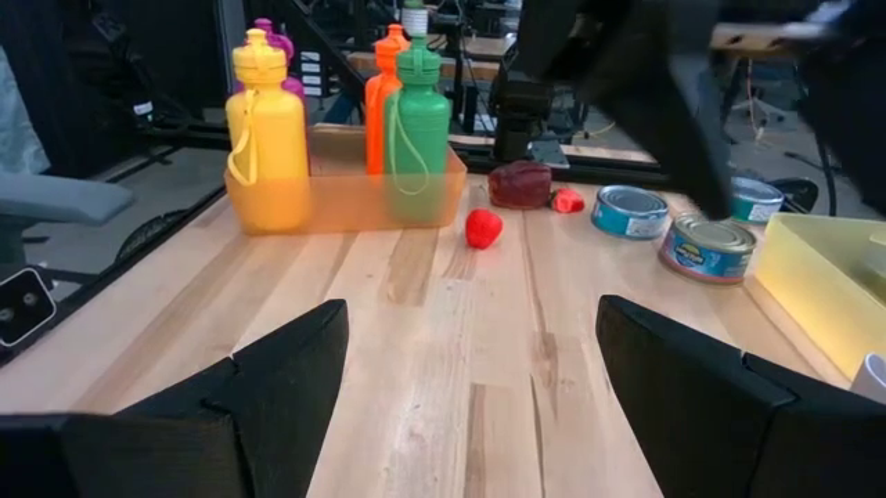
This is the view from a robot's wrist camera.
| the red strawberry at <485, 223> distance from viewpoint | 477mm |
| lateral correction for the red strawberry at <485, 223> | Right |
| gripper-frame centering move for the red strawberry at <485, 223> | 35mm to the right and 91mm down |
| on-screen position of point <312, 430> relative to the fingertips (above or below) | Below |
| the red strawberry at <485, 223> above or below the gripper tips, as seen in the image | Above |
